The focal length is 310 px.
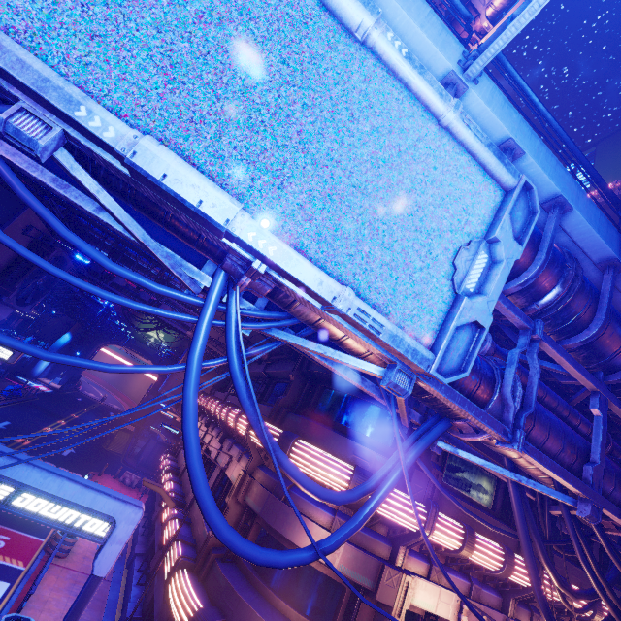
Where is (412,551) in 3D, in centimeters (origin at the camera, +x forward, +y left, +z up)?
(912, -301, -708)

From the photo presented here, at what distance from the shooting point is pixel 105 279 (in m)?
31.1

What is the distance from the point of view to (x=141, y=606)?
13.0 meters

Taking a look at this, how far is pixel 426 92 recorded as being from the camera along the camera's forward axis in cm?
374

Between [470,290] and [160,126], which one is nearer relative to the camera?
[160,126]

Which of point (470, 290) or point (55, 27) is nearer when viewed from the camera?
point (55, 27)

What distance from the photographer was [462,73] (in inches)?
195

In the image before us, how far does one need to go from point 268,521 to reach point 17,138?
9800 mm

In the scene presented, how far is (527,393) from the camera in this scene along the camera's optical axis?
18.7 ft

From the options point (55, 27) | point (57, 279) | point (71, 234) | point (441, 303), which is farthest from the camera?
point (57, 279)

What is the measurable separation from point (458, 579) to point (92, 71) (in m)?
13.9

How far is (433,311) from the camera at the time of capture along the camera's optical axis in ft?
12.5

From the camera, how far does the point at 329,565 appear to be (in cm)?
427

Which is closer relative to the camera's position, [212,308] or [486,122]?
[212,308]

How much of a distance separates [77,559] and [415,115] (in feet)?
74.0

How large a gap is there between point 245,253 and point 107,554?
521 cm

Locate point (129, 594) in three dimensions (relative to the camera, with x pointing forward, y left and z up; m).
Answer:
(13.98, 8.15, -12.78)

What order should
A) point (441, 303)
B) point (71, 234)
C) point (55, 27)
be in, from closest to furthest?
1. point (55, 27)
2. point (441, 303)
3. point (71, 234)

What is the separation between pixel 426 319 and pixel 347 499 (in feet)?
10.5

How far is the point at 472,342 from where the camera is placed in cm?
391

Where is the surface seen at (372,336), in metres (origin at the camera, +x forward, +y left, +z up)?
(3.45, -0.68, -0.29)

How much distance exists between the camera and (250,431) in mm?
10844

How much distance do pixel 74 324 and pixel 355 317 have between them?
233 feet
